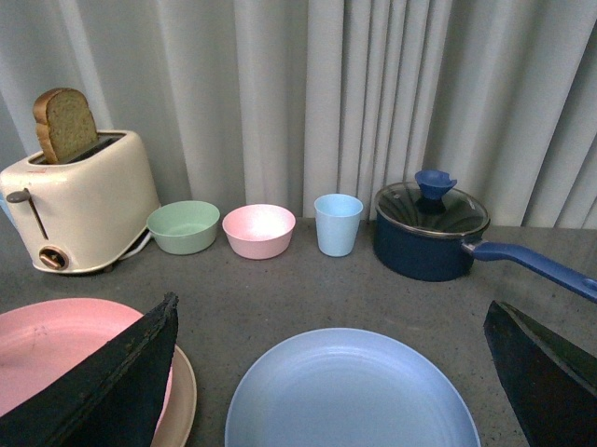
Q: I'm trying to tell which is farther from the camera, pixel (73, 206) or pixel (116, 318).
A: As for pixel (73, 206) and pixel (116, 318), the farther away is pixel (73, 206).
Q: Does the photo show a light blue plate?
A: yep
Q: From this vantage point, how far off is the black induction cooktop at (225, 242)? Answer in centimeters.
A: This photo doesn't show any black induction cooktop.
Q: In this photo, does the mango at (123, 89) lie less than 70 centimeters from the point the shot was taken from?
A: There isn't a mango in this view.
